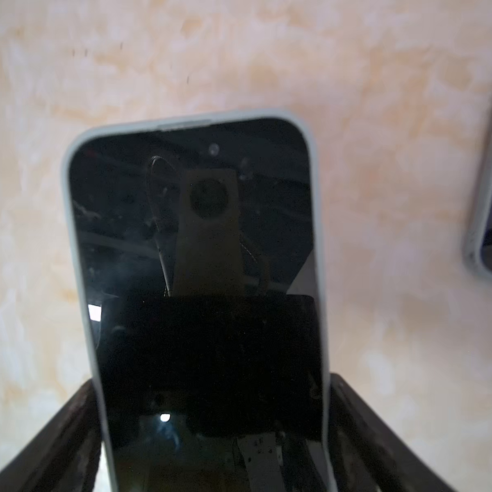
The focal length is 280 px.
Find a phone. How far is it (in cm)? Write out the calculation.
Position in the image: (231, 433)
Opposite edges: (81, 312), (323, 298)
Size in pixels = √((323 − 81)² + (312 − 298)²) = 242 px
Physical size ≈ 7.3 cm
Distance = focal length × physical size ÷ size in pixels = 280 × 7.3 ÷ 242 = 8.4 cm
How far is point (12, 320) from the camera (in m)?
0.198
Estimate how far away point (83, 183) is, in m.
0.082
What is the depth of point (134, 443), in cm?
8.4
